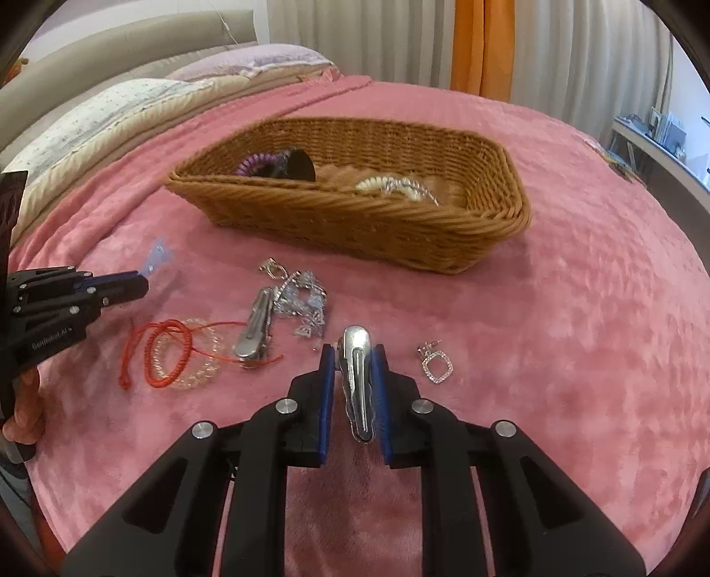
Operator: what is distance of point column 159, row 216 to the camera
Tell me briefly.
Robot: Close to 25.3 centimeters.
Operator: distance point column 209, row 158 and point column 339, row 159
Tell me briefly.
Robot: About 14.5 centimeters, straight-line.
Operator: What's the as-the-crow-flies distance from point column 159, row 216 to point column 476, row 313? Tell me briefly.
Robot: Best guess: 33.4 centimeters.
Operator: Is point column 339, row 159 located more distant from the camera compared to point column 209, row 158?
Robot: Yes
